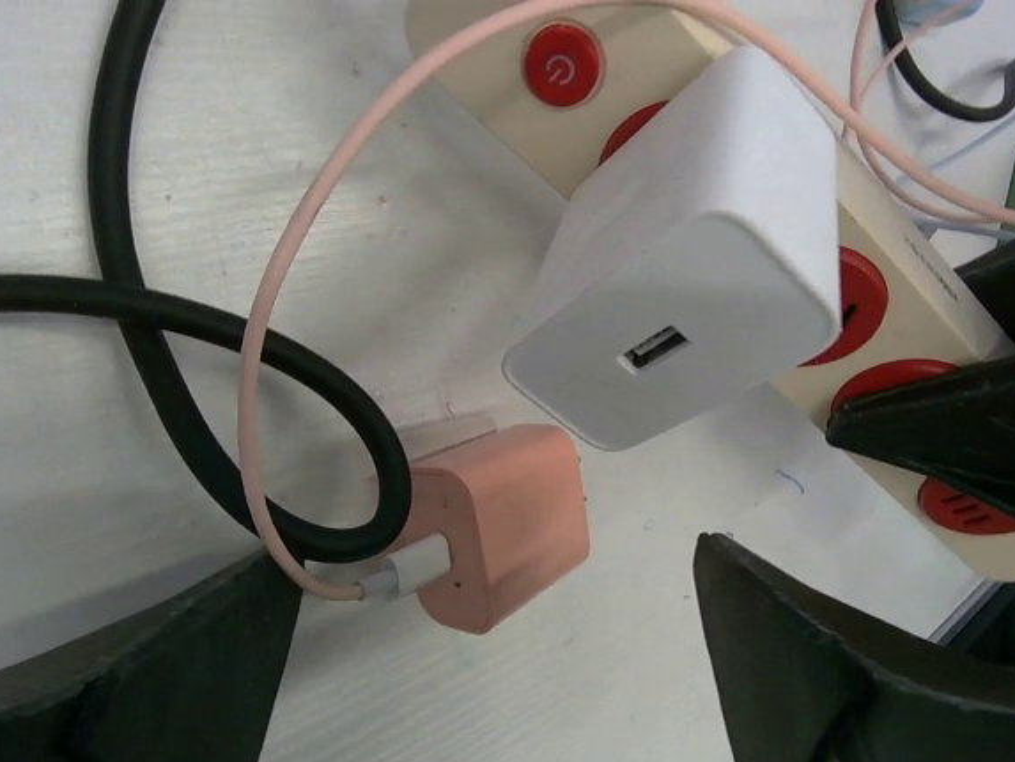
Q: Which is closer to the camera if you compare the red switch seen at x=560, y=57 and the white plug seen at x=688, y=287?
A: The white plug
